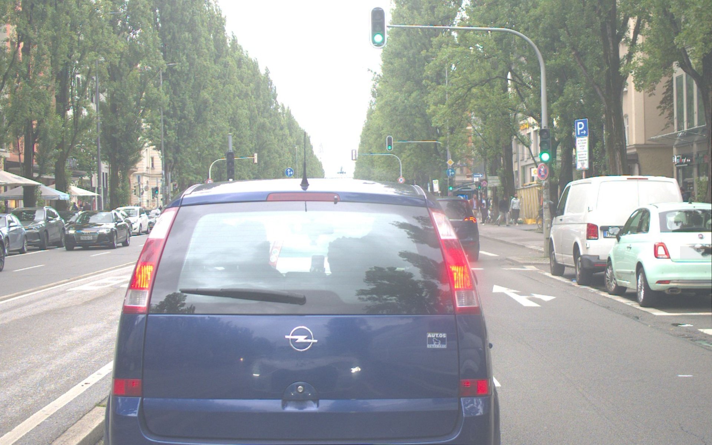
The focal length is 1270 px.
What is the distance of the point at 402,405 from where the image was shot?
494cm

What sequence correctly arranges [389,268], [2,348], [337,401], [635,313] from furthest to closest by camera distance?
[635,313] → [2,348] → [389,268] → [337,401]

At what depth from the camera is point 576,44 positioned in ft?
161

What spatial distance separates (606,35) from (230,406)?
136 feet

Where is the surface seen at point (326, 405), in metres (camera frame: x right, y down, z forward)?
(-0.10, 0.72, 4.89)

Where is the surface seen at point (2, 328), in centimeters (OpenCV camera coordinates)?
(-398, 124, 1442)

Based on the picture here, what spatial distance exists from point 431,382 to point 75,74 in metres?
72.9

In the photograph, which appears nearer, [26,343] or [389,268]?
[389,268]

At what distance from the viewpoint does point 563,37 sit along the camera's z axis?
50036 millimetres

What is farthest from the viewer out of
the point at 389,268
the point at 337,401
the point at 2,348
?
the point at 2,348

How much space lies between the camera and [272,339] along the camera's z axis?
494 centimetres

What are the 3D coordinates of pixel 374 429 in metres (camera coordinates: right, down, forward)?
(0.08, 0.81, 4.91)

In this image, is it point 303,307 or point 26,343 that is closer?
point 303,307

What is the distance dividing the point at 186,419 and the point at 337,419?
1.91 ft

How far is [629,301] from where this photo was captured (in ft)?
63.4

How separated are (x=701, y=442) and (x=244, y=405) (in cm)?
417

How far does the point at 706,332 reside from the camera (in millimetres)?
14833

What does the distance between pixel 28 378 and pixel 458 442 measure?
20.3 feet

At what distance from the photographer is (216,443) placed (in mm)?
4946

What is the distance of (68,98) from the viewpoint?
7476cm

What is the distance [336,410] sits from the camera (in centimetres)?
490

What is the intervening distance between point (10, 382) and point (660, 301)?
10601 mm

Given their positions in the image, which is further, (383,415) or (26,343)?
(26,343)
